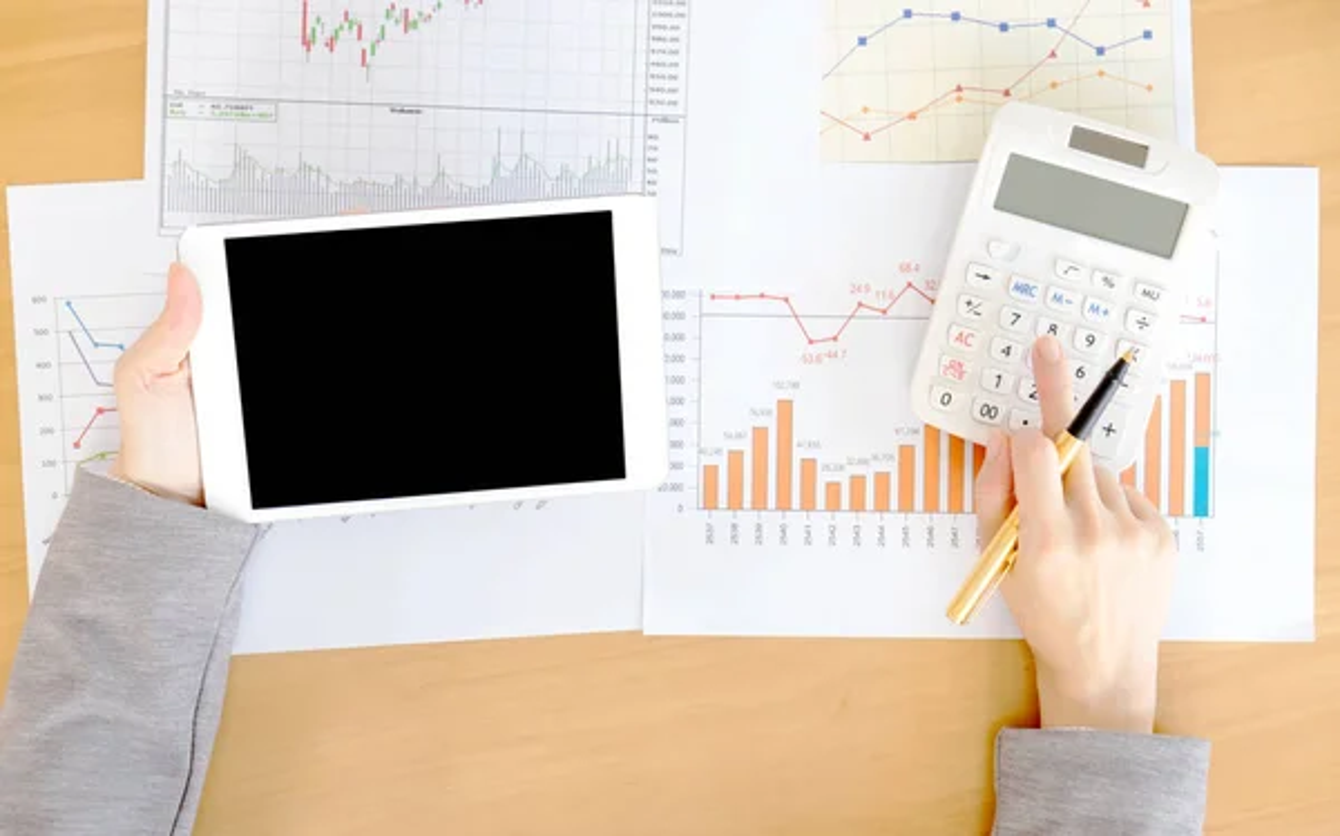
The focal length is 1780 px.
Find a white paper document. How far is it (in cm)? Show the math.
Position in the image: (901, 490)
Edge pixels: (653, 504), (1309, 396)
Apparent span = √((1309 - 653)² + (504 - 396)²) = 665 px
Actual span ≈ 29.9 cm
Depth = focal length × actual span / apparent span = 1780 × 29.9 / 665 = 80.0 cm
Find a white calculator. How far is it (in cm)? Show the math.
Position in the image: (1064, 273)
Edge pixels: (974, 439), (1140, 135)
Apparent span = √((1140 - 974)² + (439 - 135)²) = 346 px
Actual span ≈ 15.0 cm
Depth = focal length × actual span / apparent span = 1780 × 15.0 / 346 = 77.2 cm
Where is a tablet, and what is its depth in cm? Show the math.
Position in the image: (429, 358)
Edge pixels: (193, 381), (657, 336)
Apparent span = √((657 - 193)² + (381 - 336)²) = 466 px
Actual span ≈ 19.5 cm
Depth = focal length × actual span / apparent span = 1780 × 19.5 / 466 = 74.5 cm
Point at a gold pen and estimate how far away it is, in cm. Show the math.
Position in the image: (1010, 528)
Edge pixels: (954, 622), (1131, 352)
Apparent span = √((1131 - 954)² + (622 - 352)²) = 323 px
Actual span ≈ 13.5 cm
Depth = focal length × actual span / apparent span = 1780 × 13.5 / 323 = 74.4 cm
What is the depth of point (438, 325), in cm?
74.7
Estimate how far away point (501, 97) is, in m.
0.807
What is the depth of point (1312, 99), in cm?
80.2
